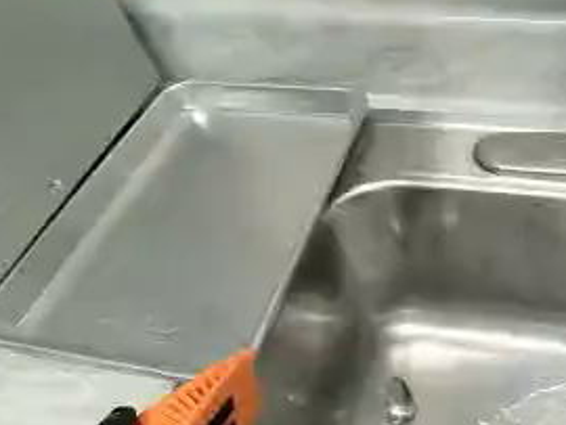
distance from the surface at (181, 74) to the surface at (196, 105):
4.5cm
the surface at (78, 185) ↔ the surface at (120, 42) distance:
14.6cm
the surface at (196, 105)/the surface at (315, 377) farther from lens:
the surface at (196, 105)
camera range to the surface at (409, 124):
51.5cm
the surface at (166, 229) depth (from camera):
51.8cm
range to the surface at (120, 42):
57.4cm
